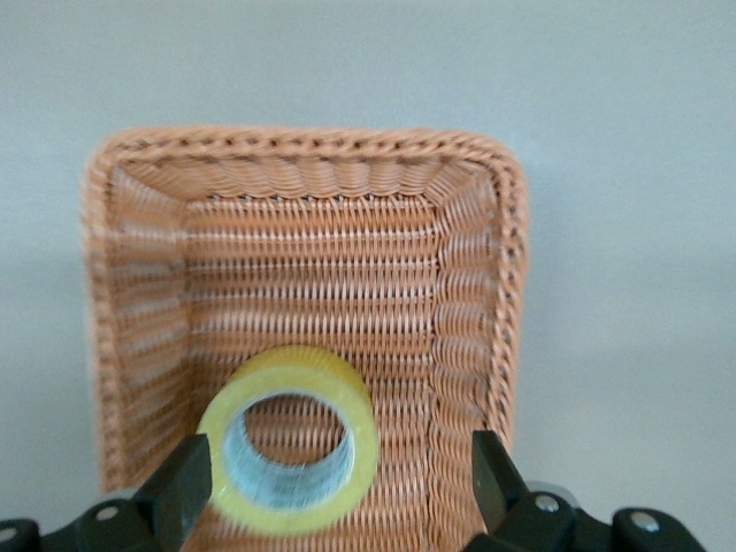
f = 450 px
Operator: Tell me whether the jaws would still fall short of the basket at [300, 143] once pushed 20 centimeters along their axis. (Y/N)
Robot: N
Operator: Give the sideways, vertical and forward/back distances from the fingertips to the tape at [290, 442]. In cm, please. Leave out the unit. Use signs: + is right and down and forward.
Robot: -4.6, 7.8, 15.1
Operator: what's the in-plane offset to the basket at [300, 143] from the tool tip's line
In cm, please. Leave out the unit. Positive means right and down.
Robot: -2.6, -12.3
